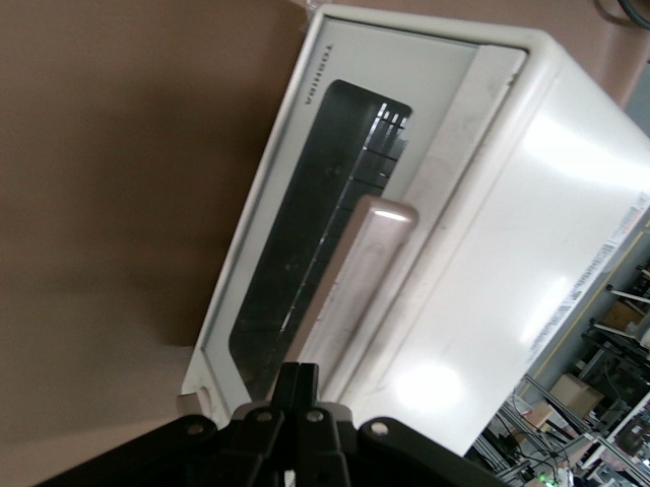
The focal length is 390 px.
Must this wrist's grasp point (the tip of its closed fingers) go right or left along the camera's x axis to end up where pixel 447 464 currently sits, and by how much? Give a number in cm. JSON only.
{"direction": "right", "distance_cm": 3.6}

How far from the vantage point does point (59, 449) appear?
1.236 feet

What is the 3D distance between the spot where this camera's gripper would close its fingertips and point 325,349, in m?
0.04

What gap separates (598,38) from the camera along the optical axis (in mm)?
477

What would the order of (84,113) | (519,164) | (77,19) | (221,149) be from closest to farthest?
1. (519,164)
2. (77,19)
3. (84,113)
4. (221,149)

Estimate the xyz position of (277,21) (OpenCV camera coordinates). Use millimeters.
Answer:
(-38, -162, 282)

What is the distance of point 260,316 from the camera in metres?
0.32

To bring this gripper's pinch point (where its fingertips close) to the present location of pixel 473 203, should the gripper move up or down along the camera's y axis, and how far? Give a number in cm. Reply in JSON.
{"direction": "up", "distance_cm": 7.0}

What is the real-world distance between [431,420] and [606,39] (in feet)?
1.69

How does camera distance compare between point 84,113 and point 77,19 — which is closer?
point 77,19

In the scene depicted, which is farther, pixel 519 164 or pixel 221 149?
pixel 221 149

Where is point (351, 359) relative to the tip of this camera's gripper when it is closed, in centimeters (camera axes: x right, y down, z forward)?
(2.1, 0.4, 4.0)

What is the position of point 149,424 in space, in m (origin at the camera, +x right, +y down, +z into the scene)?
(-0.196, 0.197, 0.423)

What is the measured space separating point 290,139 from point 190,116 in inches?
3.00

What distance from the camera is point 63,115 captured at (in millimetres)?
244

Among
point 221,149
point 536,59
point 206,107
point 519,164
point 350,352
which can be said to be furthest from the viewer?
point 221,149

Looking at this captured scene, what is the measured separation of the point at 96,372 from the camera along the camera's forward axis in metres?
0.35

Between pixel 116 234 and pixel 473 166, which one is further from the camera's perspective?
pixel 116 234

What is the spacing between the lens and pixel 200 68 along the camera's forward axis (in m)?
0.27

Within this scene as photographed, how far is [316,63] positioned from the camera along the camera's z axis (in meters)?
0.27

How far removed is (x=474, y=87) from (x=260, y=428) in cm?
15.0

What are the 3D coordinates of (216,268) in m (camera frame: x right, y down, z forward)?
(-0.105, 0.023, 0.364)

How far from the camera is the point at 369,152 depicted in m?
0.25

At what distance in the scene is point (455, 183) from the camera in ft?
0.54

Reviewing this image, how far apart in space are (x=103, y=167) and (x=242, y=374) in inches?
7.09

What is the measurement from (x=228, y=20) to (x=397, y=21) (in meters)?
0.13

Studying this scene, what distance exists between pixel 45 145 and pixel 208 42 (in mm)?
126
